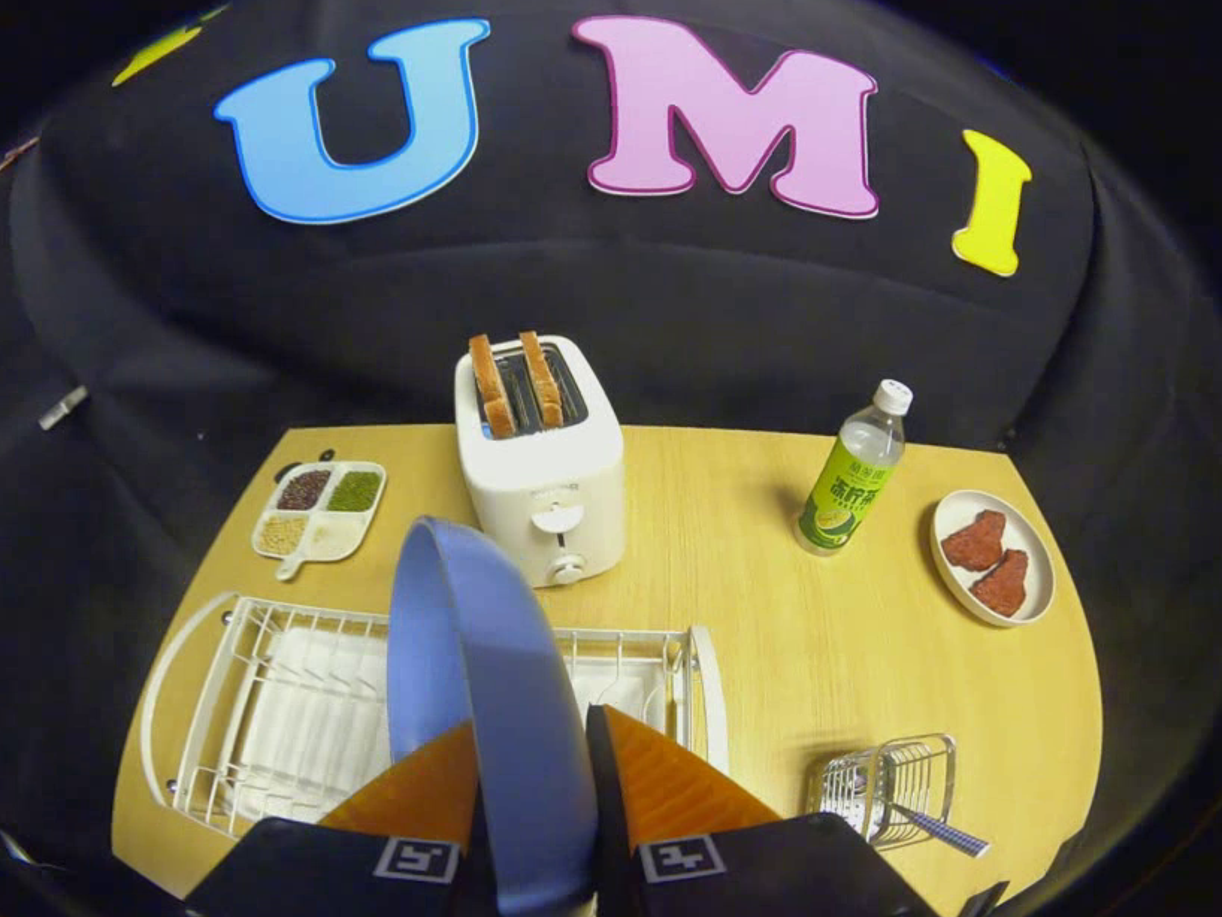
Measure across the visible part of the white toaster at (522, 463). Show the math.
Physical size: about 11.5 cm
Edges: (463, 471), (621, 452)
Size in pixels = sqrt((621 - 463)^2 + (471 - 452)^2) = 159 px
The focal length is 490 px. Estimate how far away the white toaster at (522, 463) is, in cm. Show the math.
Distance from the camera = focal length * physical size / size in pixels = 490 * 11.5 / 159 = 35.4 cm
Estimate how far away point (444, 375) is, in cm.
62.2
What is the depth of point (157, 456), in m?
0.657
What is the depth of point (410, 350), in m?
0.588
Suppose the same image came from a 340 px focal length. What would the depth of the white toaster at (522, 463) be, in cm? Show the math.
Distance from the camera = focal length * physical size / size in pixels = 340 * 11.5 / 159 = 24.6 cm
